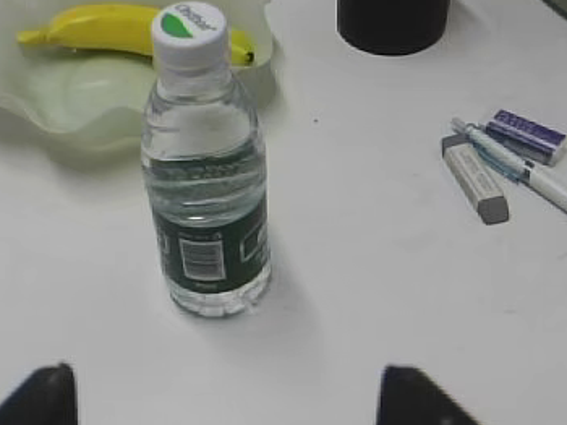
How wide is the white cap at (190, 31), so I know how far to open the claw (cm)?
About 3.0 cm across.
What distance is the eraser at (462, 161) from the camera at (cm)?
47.9 cm.
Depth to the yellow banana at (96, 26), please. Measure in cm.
56.6 cm from the camera.
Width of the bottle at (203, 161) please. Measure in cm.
Around 5.4 cm across.
